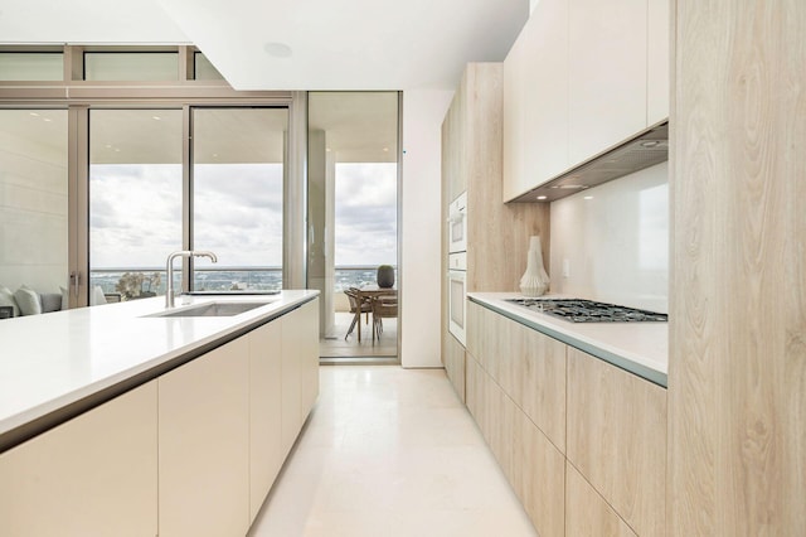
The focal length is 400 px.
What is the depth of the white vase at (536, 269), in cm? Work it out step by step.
Opposite edges: (539, 236), (526, 296)
Real size: about 38.3 cm
Size in the image = sqrt((539 - 526)^2 + (296 - 236)^2) = 61 px
Distance from the camera = focal length * real size / size in the image = 400 * 38.3 / 61 = 251.1 cm
